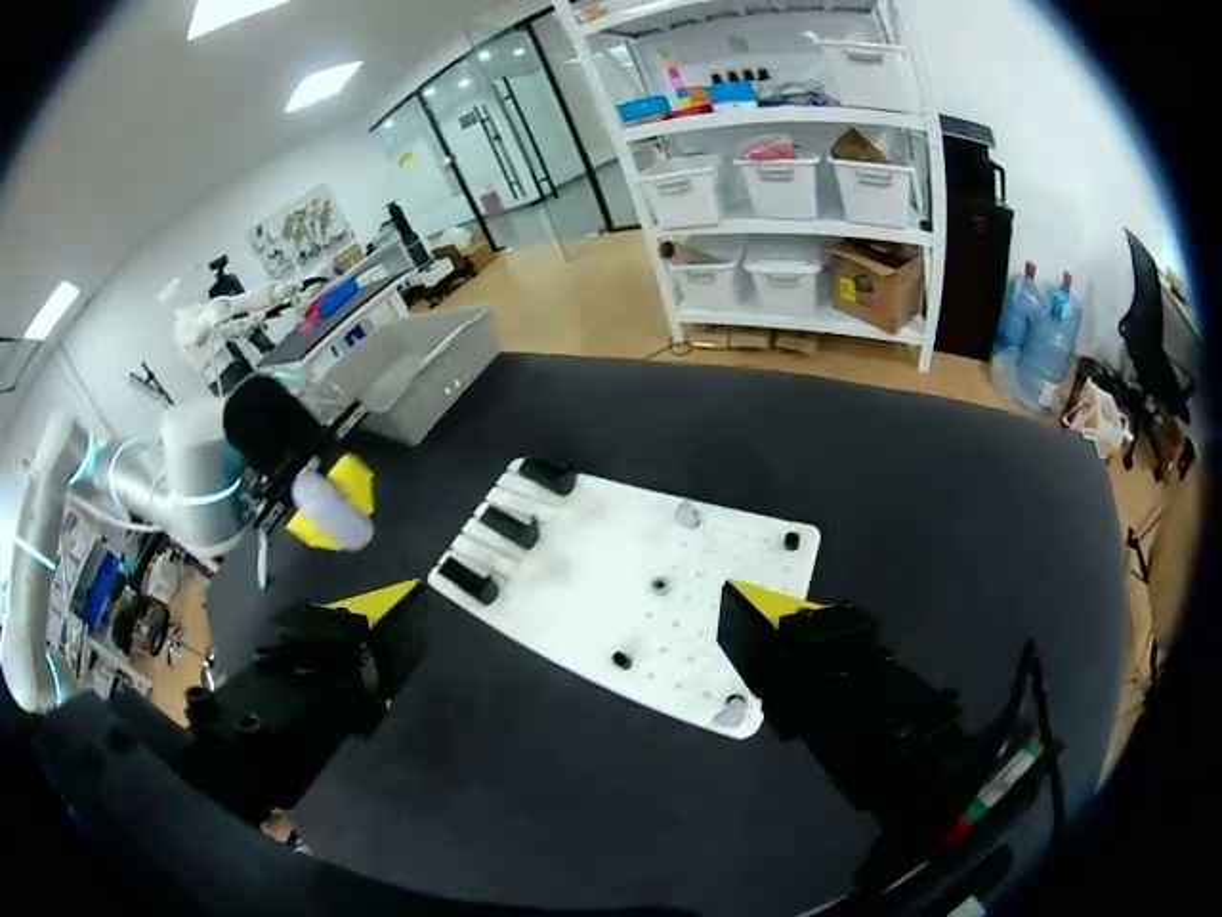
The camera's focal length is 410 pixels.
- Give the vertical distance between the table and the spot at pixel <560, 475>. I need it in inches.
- 1.3 in
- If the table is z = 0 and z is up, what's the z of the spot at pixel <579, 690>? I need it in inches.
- 0.0 in
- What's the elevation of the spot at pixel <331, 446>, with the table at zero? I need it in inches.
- 6.2 in
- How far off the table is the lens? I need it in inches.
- 10.8 in
